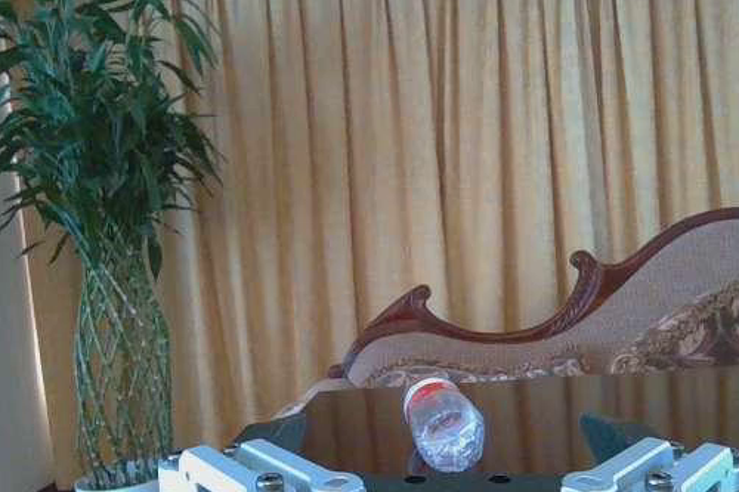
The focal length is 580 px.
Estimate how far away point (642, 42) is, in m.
2.462
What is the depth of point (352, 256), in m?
2.574
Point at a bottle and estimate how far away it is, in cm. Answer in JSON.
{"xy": [445, 427], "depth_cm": 50.9}
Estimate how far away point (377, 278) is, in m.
2.580
